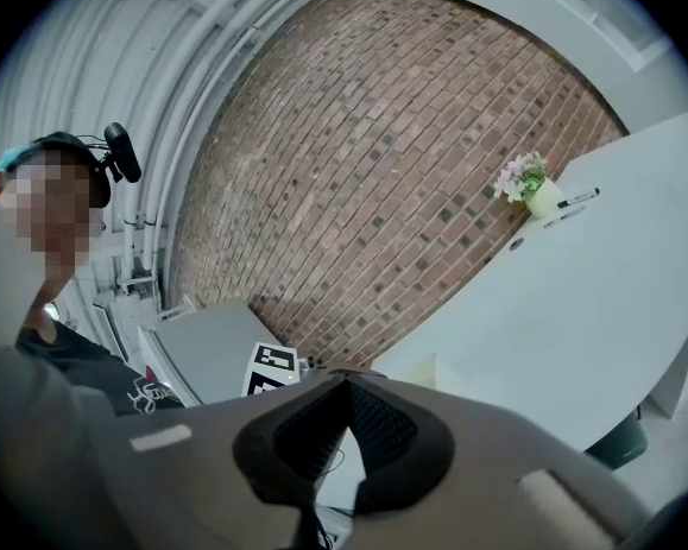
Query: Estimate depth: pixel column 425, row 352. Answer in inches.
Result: about 19.2 inches
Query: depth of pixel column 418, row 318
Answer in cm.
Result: about 68.8 centimetres
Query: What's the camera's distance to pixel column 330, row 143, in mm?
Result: about 666 millimetres
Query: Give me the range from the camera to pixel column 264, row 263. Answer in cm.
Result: about 90.8 centimetres
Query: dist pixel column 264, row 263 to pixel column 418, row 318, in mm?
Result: about 798 millimetres
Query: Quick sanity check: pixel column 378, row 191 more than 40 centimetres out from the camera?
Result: yes
